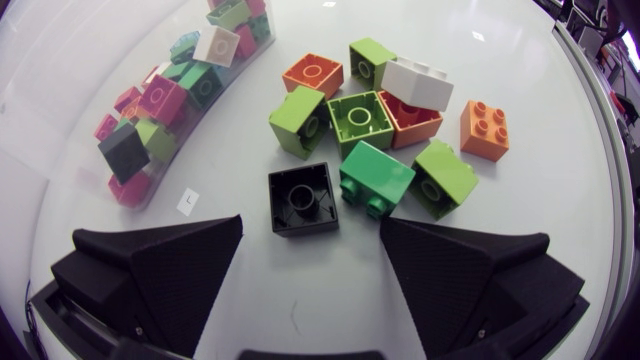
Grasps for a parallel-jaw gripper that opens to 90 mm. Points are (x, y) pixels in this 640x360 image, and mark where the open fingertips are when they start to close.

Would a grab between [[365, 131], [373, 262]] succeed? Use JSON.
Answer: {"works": true}

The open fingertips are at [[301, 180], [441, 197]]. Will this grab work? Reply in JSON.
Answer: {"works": false, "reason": "blocked"}

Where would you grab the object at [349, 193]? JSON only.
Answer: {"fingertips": [[356, 130], [388, 262]]}

